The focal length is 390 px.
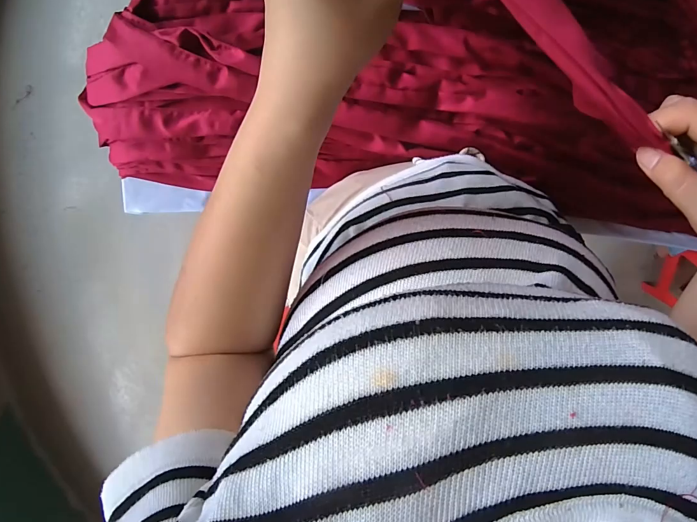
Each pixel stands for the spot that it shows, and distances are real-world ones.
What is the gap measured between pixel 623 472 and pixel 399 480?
8.5cm

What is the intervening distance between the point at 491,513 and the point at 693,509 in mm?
93

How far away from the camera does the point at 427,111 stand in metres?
0.359

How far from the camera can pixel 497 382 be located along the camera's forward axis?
11.7 centimetres

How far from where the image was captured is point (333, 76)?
15.4 cm

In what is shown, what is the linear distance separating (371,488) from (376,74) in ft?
1.087

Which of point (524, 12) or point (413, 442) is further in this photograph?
point (524, 12)

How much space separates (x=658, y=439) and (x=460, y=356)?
88mm

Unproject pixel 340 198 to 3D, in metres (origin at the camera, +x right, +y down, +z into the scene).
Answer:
(-0.009, -0.062, 0.388)

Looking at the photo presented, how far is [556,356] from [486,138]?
300mm

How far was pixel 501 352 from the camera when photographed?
0.408 ft

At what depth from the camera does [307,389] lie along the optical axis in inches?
5.25

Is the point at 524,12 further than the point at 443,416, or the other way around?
the point at 524,12

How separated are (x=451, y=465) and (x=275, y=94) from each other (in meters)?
0.164

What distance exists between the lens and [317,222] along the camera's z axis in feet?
1.292

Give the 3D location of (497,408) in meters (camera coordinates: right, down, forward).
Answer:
(0.047, 0.048, 0.114)

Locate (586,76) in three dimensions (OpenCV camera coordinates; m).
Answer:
(0.106, -0.092, 0.145)

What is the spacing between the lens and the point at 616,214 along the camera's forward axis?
46.5cm

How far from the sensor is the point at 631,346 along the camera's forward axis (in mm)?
119

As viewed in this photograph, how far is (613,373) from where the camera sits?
0.114 meters
